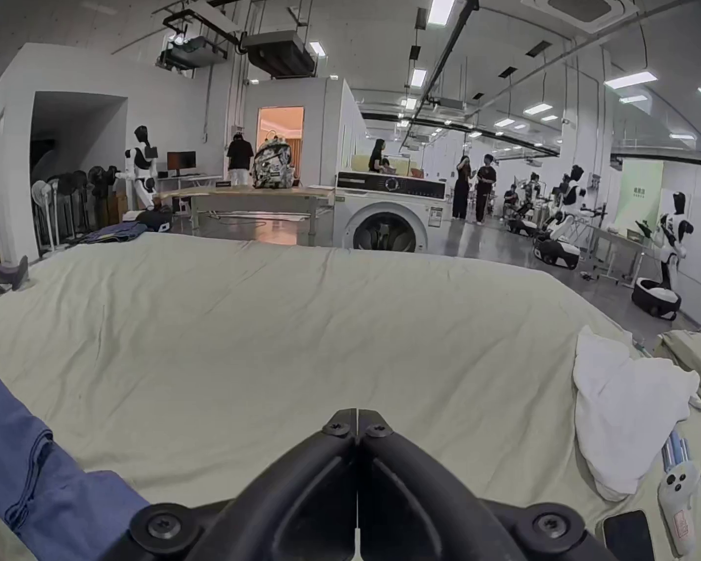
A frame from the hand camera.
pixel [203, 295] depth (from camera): 22.4in.
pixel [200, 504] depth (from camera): 7.3in.
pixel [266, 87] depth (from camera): 216.8in.
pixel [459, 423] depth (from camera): 12.0in.
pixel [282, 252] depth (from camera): 35.6in.
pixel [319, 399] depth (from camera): 13.3in.
